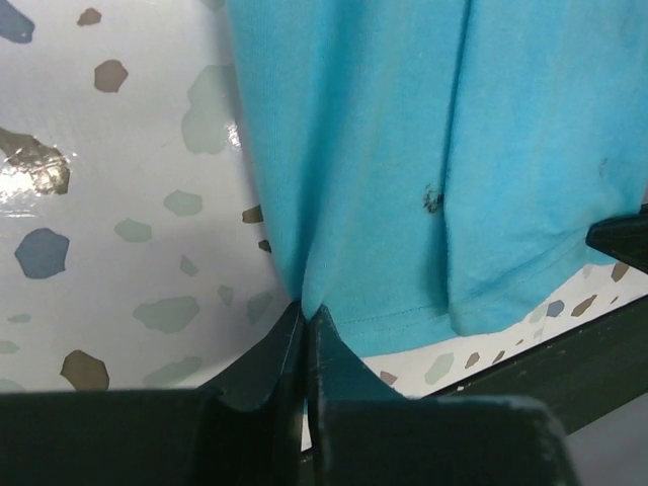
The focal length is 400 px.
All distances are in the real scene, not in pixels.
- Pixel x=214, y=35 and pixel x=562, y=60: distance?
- Around 0.121 m.
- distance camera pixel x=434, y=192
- Around 0.145 m.
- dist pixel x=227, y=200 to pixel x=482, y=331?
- Around 0.129 m.
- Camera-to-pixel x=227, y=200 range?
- Around 0.121 m.
